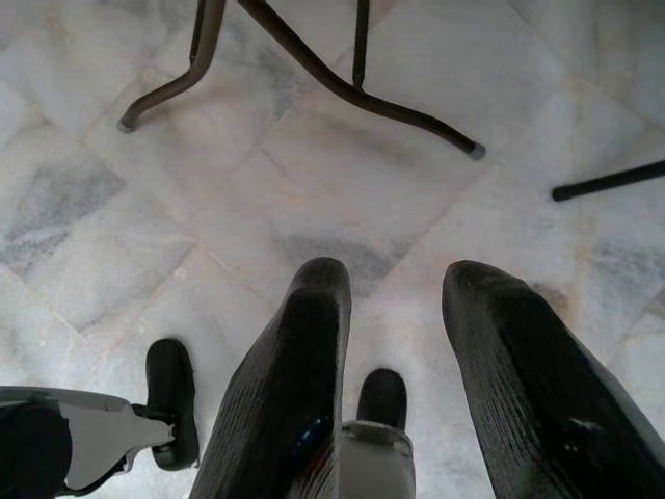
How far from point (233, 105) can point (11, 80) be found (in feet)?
1.577

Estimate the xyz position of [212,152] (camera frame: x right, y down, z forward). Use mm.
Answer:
(-215, -172, 746)

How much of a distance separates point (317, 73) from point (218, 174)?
0.941ft

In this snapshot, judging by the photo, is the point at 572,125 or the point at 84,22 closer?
the point at 572,125

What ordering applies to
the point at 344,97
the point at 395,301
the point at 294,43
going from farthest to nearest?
the point at 395,301 > the point at 344,97 > the point at 294,43

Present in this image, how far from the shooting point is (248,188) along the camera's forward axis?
2.381 feet

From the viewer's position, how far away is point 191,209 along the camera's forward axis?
28.68 inches

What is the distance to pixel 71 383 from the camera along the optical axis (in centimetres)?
68.9

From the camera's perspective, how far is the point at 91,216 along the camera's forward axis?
0.746 m

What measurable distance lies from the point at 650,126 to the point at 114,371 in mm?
976

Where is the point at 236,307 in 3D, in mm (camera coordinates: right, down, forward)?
(-158, 96, 687)

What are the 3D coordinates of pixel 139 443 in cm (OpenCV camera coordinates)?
(-23.5, 23.6, 50.9)

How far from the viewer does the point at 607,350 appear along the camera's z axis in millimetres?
635

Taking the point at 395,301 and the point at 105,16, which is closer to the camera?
the point at 395,301

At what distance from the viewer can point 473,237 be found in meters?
0.679

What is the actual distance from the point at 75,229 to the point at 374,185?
0.537 m

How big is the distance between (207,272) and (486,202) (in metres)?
0.479

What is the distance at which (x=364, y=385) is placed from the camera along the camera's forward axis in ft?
2.114

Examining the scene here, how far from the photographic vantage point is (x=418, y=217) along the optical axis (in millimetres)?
691

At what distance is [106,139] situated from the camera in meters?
0.777

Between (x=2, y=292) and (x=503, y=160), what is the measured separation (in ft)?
2.942

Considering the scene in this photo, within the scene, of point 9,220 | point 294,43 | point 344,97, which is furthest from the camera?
point 9,220

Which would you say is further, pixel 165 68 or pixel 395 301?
pixel 165 68
